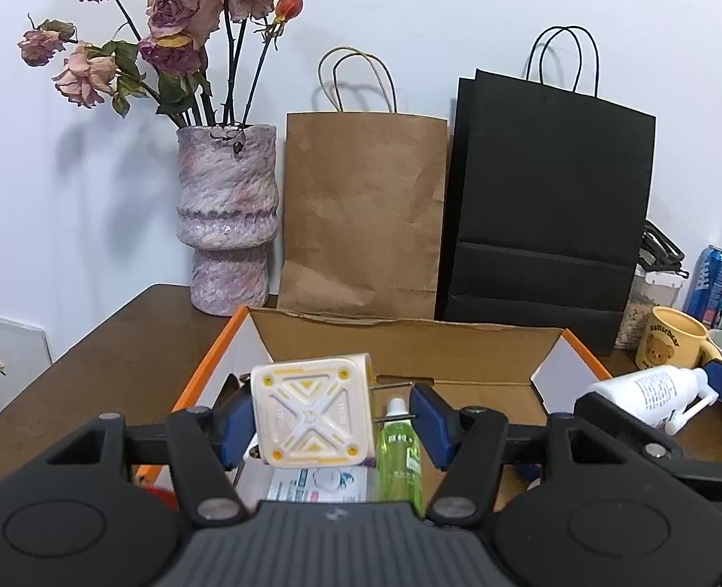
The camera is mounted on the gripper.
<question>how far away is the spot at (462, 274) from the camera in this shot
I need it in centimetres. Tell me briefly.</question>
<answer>Looks like 45.9 cm.</answer>
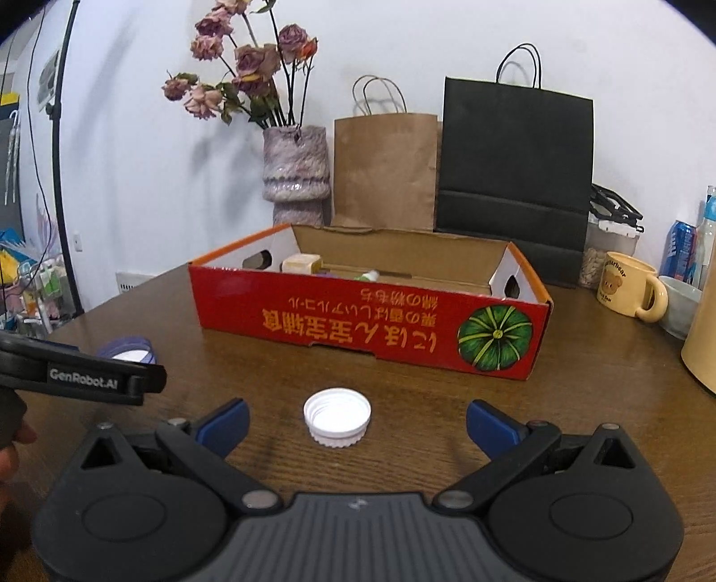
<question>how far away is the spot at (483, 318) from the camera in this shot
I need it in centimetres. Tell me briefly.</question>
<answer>Looks like 23.5 cm.</answer>
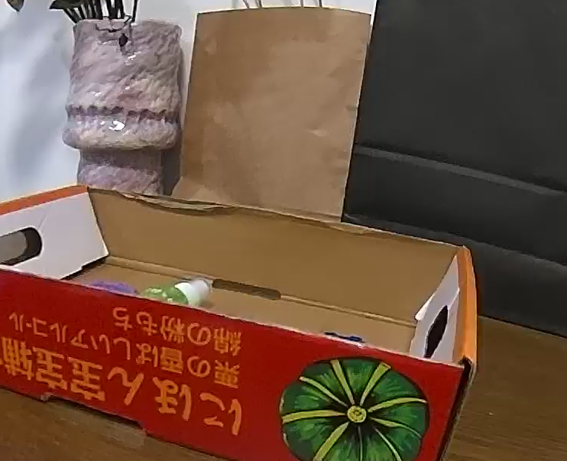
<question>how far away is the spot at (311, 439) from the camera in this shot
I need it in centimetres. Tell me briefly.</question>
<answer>Looks like 21.9 cm.</answer>
